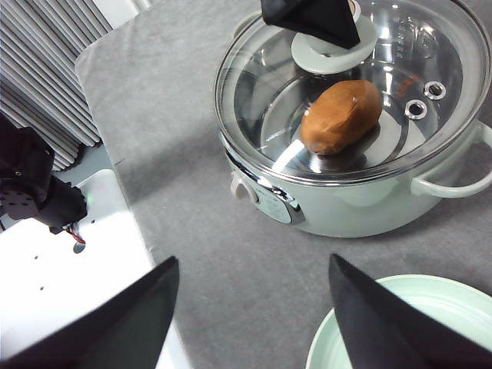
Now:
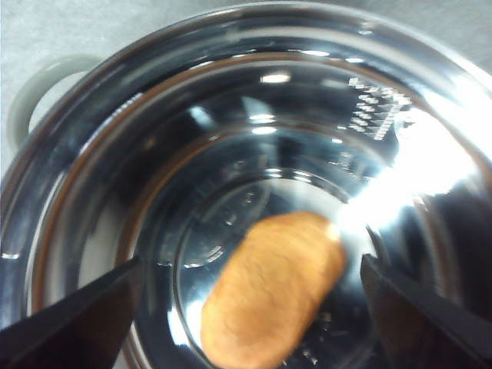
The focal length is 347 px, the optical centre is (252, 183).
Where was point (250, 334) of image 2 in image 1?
[327, 114]
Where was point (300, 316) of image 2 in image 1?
[351, 109]
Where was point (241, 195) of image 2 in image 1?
hidden
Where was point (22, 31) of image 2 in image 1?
[215, 33]
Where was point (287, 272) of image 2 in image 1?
[348, 93]
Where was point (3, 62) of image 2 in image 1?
[203, 47]
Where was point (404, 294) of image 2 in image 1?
on the gripper
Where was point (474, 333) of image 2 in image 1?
on the gripper
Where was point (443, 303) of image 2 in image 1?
on the gripper
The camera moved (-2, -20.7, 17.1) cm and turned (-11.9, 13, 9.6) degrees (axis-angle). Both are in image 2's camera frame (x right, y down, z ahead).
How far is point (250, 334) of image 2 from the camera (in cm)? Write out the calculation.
Same point in image 1: (327, 114)
Lens distortion: small
Corrected for the turn = (327, 114) rotated by (11.9, -13, -9.6) degrees = (230, 31)
Parallax in y = 31 − 334 = -303 px
Pixels from centre = 31 − 183 = -152 px
Depth = (focal length × move down − pixels from centre × move ahead) / parallax = (347 × (-20.7) − (-152) × 17.1) / (-303) = (-7182.9 − (-2599.2)) / (-303) = -4583.7 / (-303) = 15.1 cm
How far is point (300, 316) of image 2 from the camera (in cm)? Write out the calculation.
Same point in image 1: (351, 109)
Lens distortion: small
Corrected for the turn = (351, 109) rotated by (11.9, -13, -9.6) degrees = (254, 23)
Parallax in y = 23 − 316 = -293 px
Pixels from centre = 23 − 183 = -160 px
Depth = (focal length × move down − pixels from centre × move ahead) / parallax = (347 × (-20.7) − (-160) × 17.1) / (-293) = (-7182.9 − (-2736)) / (-293) = -4446.9 / (-293) = 15.2 cm
